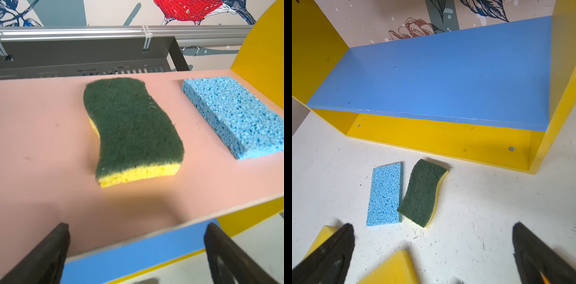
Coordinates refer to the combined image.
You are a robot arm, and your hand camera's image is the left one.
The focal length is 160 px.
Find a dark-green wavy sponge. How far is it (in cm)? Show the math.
Pixel: (130, 123)
Opposite edges: (97, 134), (171, 122)
Apparent size = √((171 - 97)² + (134 - 122)²) = 75 px
True size ≈ 6.5 cm
Depth = focal length × true size / apparent size = 160 × 6.5 / 75 = 13.9 cm
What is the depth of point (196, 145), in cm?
15.8
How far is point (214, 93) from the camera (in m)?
0.197
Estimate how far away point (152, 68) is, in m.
0.388
